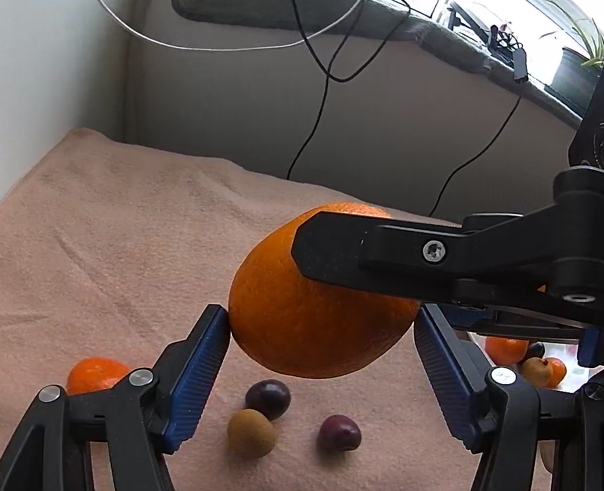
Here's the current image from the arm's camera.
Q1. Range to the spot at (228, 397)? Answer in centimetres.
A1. About 18.0 centimetres.

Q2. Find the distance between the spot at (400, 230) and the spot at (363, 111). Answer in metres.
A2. About 0.387 metres.

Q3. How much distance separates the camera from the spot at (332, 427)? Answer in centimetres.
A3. About 16.9 centimetres.

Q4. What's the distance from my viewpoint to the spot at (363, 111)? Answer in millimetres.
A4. About 416 millimetres.

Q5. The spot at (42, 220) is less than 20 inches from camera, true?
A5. Yes.

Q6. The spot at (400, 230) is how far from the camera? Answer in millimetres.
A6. About 75 millimetres.

